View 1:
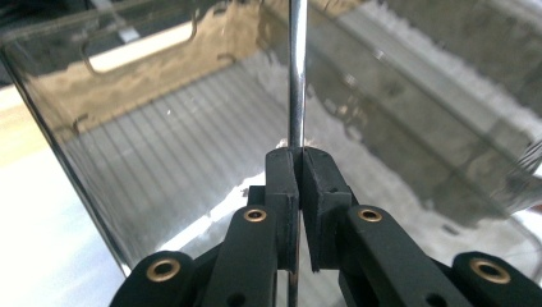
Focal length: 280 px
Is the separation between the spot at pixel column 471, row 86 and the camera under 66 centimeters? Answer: Yes
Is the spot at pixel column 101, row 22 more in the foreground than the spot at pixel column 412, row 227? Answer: Yes
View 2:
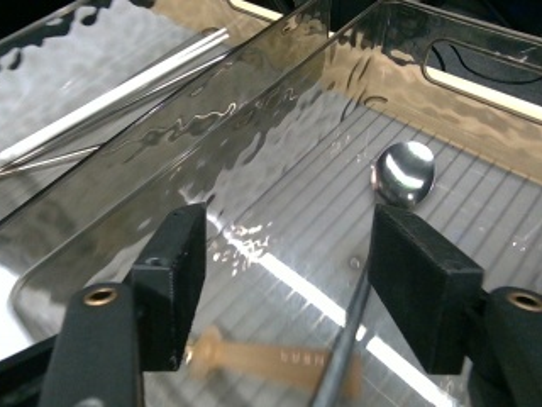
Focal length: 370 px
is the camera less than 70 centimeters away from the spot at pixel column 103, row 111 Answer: Yes
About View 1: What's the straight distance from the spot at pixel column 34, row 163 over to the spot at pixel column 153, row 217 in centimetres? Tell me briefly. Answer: Somewhere around 9.7 centimeters.
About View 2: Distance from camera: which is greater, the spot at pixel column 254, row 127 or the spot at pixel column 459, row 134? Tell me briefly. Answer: That would be the spot at pixel column 459, row 134.
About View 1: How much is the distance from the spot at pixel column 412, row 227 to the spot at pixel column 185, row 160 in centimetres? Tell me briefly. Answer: Close to 18.0 centimeters.
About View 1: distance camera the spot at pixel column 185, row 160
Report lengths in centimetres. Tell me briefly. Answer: Maybe 21.0 centimeters.
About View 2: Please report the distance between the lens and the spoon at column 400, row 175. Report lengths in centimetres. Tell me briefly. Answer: It's about 22.3 centimeters away.
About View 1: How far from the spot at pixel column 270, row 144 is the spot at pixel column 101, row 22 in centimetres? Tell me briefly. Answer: Best guess: 14.2 centimeters.
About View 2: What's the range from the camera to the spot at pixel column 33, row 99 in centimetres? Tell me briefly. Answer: I'd estimate 27.8 centimeters.
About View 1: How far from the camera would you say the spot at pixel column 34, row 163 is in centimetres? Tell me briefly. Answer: I'd say 19.6 centimeters.
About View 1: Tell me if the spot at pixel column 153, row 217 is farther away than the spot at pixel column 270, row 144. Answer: No
